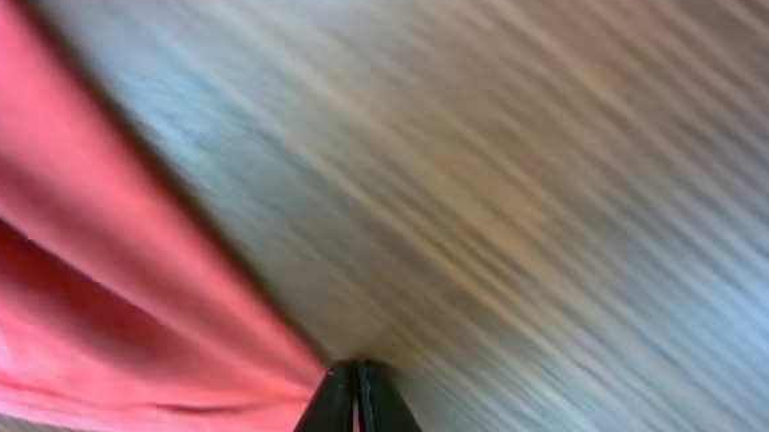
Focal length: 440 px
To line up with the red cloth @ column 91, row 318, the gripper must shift left.
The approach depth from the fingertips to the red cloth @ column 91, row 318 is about 2 centimetres.
